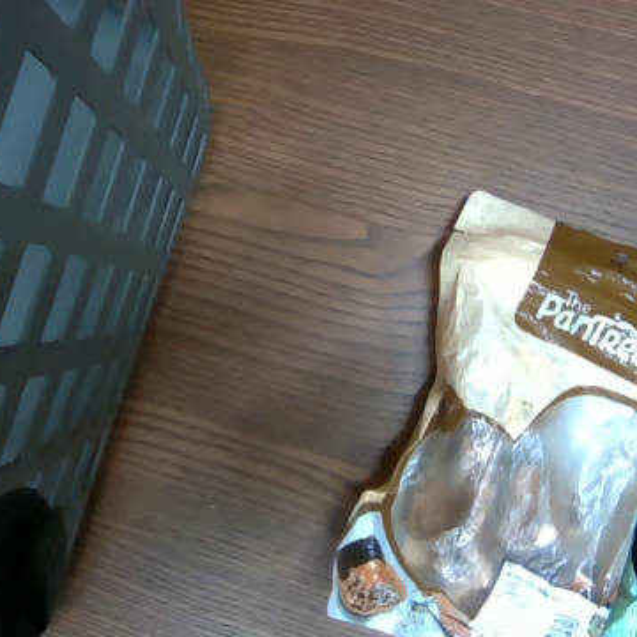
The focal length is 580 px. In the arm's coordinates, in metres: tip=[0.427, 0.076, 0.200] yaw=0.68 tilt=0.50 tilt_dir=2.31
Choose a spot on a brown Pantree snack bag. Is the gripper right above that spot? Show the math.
Brown Pantree snack bag: pixel (613, 347)
Where the gripper would land: (339, 403)
Offset right in the image ≈ 0.126 m
Offset up in the image ≈ 0.030 m
Image right, in the arm's axes = (cos(yaw), sin(yaw)) = (cos(0.68), sin(0.68)) = (0.778, 0.629)
Image up, in the arm's axes = (-sin(yaw), cos(yaw)) = (-0.629, 0.778)
Move = offset right × image right + offset up × image up = 0.126 × (0.778, 0.629) + 0.030 × (-0.629, 0.778) = (0.079, 0.103) m
Goal = tip + move = (0.427, 0.076) + (0.079, 0.103) = (0.506, 0.179) m
Distance to move = √(0.079² + 0.103²) = 0.130 m
Lined up (within 0.02 m)? 0.130 ≥ 0.02, so no
